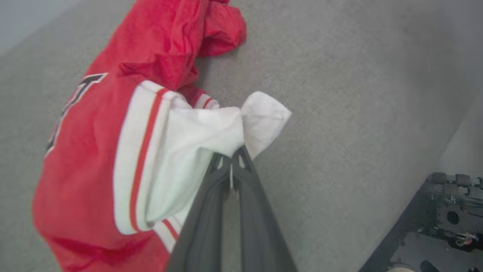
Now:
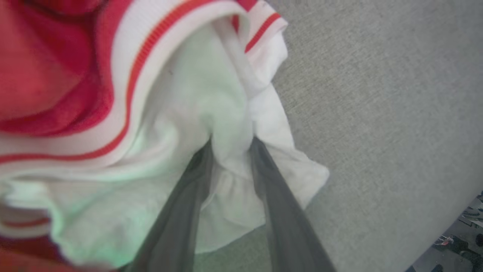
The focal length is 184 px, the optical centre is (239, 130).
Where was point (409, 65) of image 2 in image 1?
[317, 91]
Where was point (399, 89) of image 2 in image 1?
[313, 107]
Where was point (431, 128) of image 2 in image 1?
[347, 128]
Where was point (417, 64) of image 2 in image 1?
[323, 88]
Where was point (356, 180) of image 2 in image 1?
[294, 172]
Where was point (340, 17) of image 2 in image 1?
[262, 74]
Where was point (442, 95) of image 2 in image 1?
[350, 104]
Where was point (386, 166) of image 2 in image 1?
[315, 160]
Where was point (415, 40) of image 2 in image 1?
[318, 74]
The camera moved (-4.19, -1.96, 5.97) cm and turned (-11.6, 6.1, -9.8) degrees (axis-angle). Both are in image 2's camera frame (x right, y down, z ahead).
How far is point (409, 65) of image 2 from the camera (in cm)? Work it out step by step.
Match in image 1: (317, 91)
Lens distortion: too large to triangulate
Depth by eye ≈ 10.7 cm
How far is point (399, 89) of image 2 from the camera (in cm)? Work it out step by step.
Match in image 1: (313, 107)
Lens distortion: too large to triangulate
Depth by eye ≈ 10.7 cm
